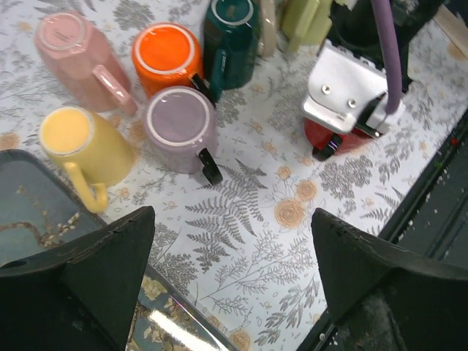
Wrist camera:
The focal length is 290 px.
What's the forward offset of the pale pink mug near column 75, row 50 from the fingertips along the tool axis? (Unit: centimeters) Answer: 21.8
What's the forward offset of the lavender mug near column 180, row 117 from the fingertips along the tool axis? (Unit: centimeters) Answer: 17.8
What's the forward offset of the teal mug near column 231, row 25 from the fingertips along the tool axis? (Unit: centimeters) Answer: 25.7
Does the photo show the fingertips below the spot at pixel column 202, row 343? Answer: no
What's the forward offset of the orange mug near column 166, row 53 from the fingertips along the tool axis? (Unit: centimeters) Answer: 25.2
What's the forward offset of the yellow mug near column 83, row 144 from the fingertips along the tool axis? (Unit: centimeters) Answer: 12.9
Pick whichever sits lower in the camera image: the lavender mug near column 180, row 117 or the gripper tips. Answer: the gripper tips
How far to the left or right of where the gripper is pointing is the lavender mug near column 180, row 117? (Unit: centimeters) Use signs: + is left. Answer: +6.0
